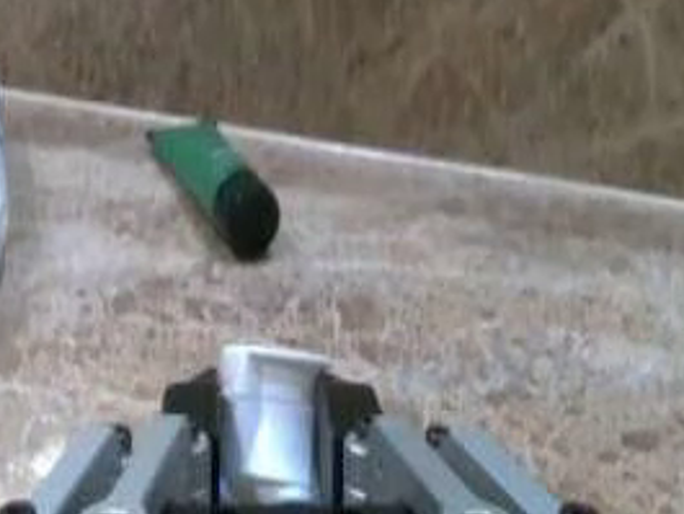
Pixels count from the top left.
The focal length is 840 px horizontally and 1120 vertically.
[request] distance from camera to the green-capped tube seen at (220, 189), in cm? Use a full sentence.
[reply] The green-capped tube seen at (220, 189) has a depth from the camera of 35.0 cm.
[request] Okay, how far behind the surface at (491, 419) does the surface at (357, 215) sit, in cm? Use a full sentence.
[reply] The surface at (357, 215) is farther from the camera than the surface at (491, 419) by 9.4 cm.
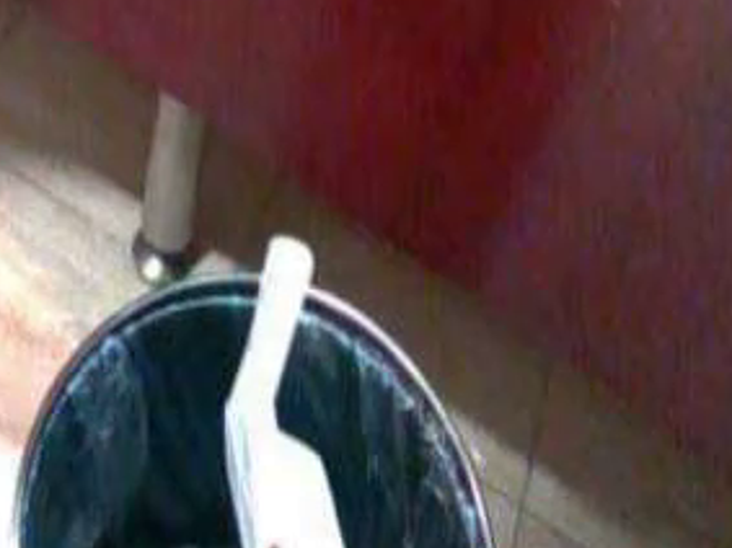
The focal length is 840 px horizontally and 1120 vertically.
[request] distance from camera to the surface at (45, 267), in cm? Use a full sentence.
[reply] The surface at (45, 267) has a depth from the camera of 73.0 cm.
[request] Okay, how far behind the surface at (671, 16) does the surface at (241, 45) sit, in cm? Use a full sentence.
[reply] The surface at (241, 45) is farther from the camera than the surface at (671, 16) by 9.3 cm.
